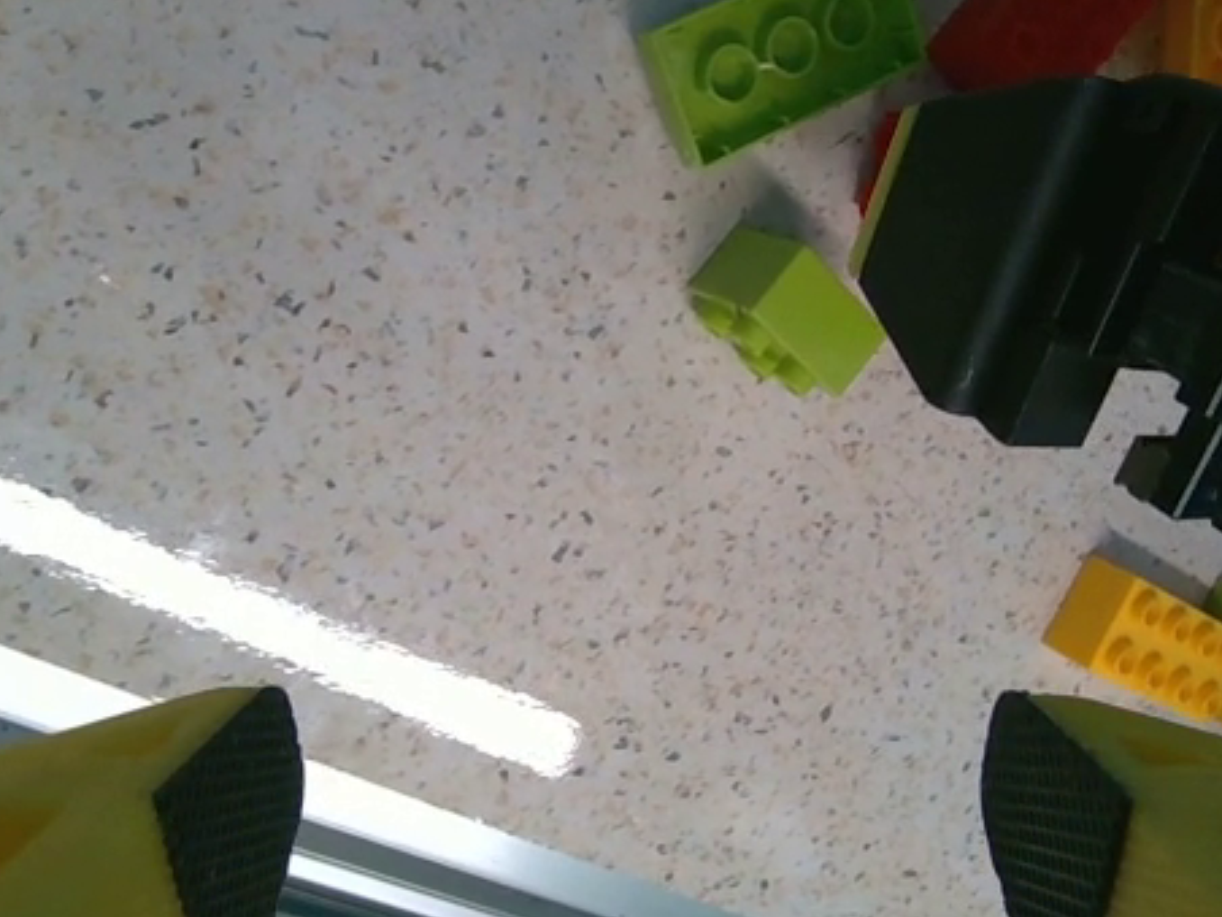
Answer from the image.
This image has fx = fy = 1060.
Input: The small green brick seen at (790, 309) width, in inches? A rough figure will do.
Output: That'd be about 1 in.
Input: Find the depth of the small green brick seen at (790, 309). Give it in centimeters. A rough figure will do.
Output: Approximately 22 cm.
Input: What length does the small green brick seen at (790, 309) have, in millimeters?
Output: Estimated 43 mm.
